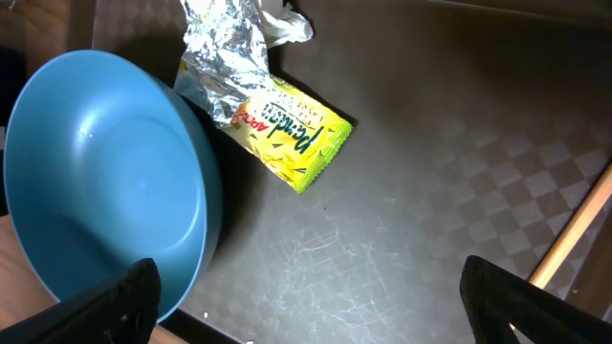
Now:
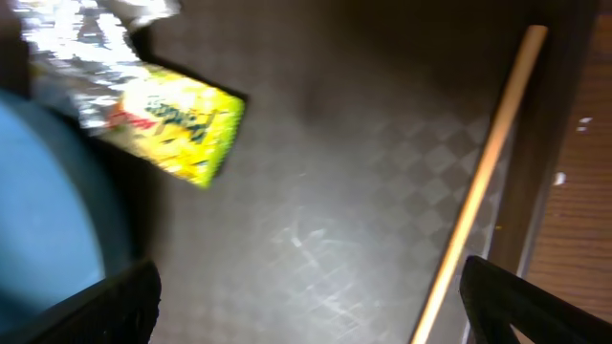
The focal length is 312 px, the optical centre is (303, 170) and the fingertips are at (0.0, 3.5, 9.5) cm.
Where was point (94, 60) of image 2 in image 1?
[230, 65]
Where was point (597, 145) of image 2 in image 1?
out of view
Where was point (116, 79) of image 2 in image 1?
[244, 84]
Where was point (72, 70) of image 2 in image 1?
[211, 70]
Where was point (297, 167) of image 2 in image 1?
[385, 188]
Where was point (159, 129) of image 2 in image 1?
[270, 133]
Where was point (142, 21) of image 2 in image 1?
[280, 41]
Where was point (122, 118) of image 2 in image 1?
[243, 117]
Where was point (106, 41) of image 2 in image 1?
[246, 53]
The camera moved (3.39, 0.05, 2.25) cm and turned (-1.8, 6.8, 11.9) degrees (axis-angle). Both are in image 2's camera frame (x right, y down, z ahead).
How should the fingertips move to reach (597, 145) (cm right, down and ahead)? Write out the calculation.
Match in image 1: out of view, so can't triangulate
Depth by eye ≈ 15.0 cm
Right of the camera ≈ 14.3 cm
Down from the camera ≈ -1.2 cm
From the fingertips = (right, down, depth) - fingertips = (14.3, -1.2, 15.0) - (0.0, 3.5, 9.5) = (14.3, -4.7, 5.5) cm
Would the fingertips close on that exact spot? no
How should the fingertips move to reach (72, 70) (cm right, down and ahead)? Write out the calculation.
Match in image 1: (211, 70)
Lens distortion: small
With the camera's turn undone = (211, 70) rotated by (1.8, -6.8, -11.9) degrees = (147, 80)
Disparity in x = 147 - 72 = 75 px
Pixels from centre = 147 - 303 = -156 px
Depth = (focal length × move right - pixels from centre × move ahead) / disparity = (312 × 3.39 - (-156) × 2.25) / 75 = (1057.68 - (-351)) / 75 = 1408.68 / 75 = 18.8 cm
Right of the camera ≈ -14.1 cm
Down from the camera ≈ -6.2 cm
From the fingertips = (right, down, depth) - fingertips = (-14.1, -6.2, 18.8) - (0.0, 3.5, 9.5) = (-14.1, -9.7, 9.3) cm
Would the fingertips close on that exact spot? no
